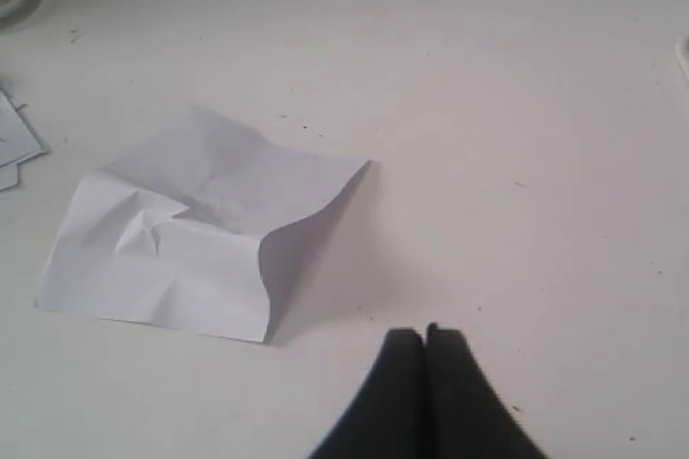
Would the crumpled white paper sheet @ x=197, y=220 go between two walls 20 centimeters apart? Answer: Yes.
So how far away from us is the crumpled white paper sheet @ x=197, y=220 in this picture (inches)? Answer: 11.6 inches.
